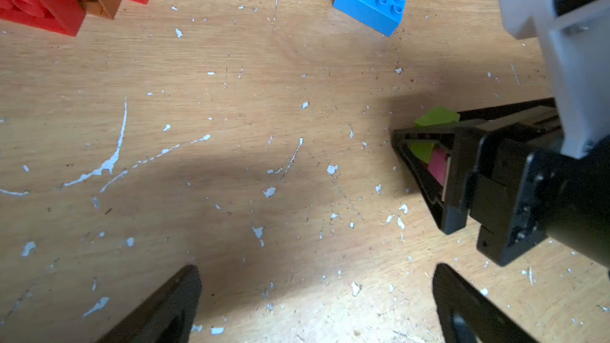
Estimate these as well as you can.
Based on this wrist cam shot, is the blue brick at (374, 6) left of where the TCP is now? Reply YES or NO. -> NO
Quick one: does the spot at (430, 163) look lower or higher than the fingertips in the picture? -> higher
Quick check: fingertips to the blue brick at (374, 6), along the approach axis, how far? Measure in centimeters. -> 18.2 centimeters
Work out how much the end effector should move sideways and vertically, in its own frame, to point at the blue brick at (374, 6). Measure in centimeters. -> 5.8 centimeters right, 9.1 centimeters up
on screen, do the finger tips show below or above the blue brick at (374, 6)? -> below
